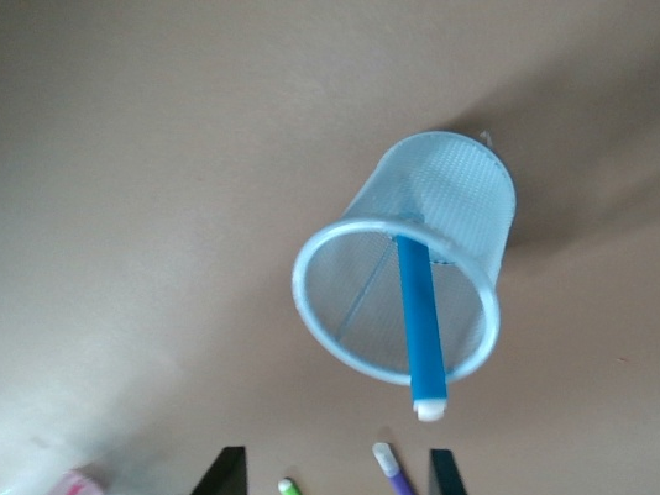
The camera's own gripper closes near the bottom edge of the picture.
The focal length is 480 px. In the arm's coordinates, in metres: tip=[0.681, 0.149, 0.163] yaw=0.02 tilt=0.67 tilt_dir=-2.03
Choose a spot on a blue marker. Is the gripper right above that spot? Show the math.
Blue marker: at (420, 326)
Where the gripper would land: (404, 328)
Gap right in the picture ~ 0.007 m
Gap up in the picture ~ 0.004 m
Picture right, in the arm's axes = (cos(yaw), sin(yaw)) = (cos(0.02), sin(0.02)) = (1.000, 0.020)
Picture up, in the arm's axes = (-sin(yaw), cos(yaw)) = (-0.020, 1.000)
Move = gap right * picture right + gap up * picture up = 0.007 * (1.000, 0.020) + 0.004 * (-0.020, 1.000) = (0.007, 0.004) m
Goal = tip + move = (0.681, 0.149) + (0.007, 0.004) = (0.688, 0.153) m
Length of the move = sqrt(0.007**2 + 0.004**2) = 0.008 m
Lined up (within 0.02 m)? 0.008 < 0.02, so yes
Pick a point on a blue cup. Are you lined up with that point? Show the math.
Blue cup: at (346, 266)
Where the gripper would land: (404, 328)
Gap right in the picture ~ -0.039 m
Gap up in the picture ~ 0.007 m
Picture right, in the arm's axes = (cos(yaw), sin(yaw)) = (cos(0.02), sin(0.02)) = (1.000, 0.020)
Picture up, in the arm's axes = (-sin(yaw), cos(yaw)) = (-0.020, 1.000)
Move = gap right * picture right + gap up * picture up = -0.039 * (1.000, 0.020) + 0.007 * (-0.020, 1.000) = (-0.039, 0.006) m
Goal = tip + move = (0.681, 0.149) + (-0.039, 0.006) = (0.642, 0.155) m
Length of the move = sqrt((-0.039)**2 + 0.006**2) = 0.039 m
Lined up (within 0.02 m)? 0.039 >= 0.02, so no
